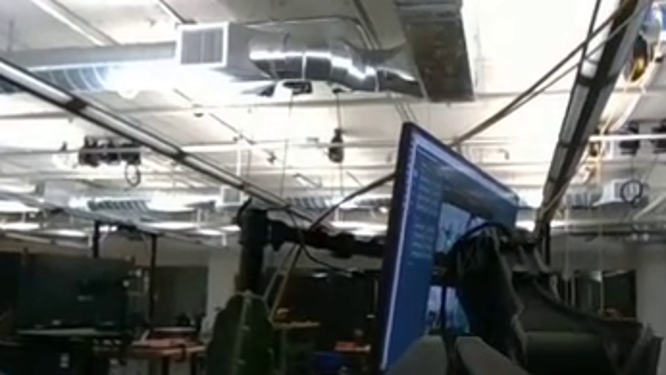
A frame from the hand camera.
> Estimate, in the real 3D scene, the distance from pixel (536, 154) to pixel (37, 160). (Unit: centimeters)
415.3 cm
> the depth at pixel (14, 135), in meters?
5.463 m
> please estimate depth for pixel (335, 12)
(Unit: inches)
143.5 in
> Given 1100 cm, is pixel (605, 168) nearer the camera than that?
yes
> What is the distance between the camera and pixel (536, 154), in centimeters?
493.1 cm
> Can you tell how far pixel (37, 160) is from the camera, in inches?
218.5 in
